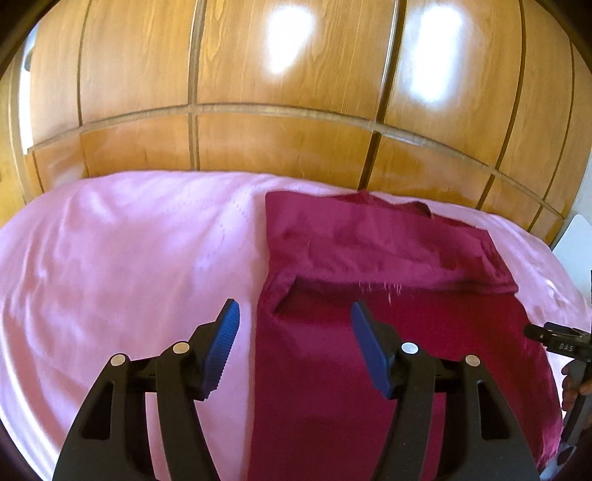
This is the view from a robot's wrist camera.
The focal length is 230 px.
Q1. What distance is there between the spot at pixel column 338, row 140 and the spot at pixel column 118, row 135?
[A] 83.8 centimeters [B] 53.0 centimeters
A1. B

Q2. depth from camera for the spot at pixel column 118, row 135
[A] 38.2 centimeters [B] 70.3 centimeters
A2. A

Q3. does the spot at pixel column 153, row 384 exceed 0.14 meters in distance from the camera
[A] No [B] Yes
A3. A

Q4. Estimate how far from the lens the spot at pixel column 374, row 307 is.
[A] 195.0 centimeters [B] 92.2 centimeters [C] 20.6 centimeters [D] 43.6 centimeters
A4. C

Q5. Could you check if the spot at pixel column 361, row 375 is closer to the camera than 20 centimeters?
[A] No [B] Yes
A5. B

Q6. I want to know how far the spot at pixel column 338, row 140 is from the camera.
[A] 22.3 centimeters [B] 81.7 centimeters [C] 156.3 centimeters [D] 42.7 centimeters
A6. D

